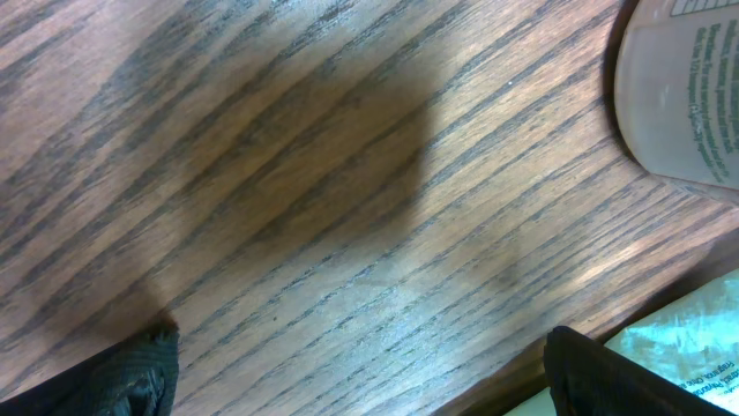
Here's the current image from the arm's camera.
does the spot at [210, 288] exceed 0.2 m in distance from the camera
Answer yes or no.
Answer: No.
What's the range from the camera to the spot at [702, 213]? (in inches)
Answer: 4.4 in.
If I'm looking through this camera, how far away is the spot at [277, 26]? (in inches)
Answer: 3.1 in.
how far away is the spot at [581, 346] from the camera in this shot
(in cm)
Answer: 8.1 cm.
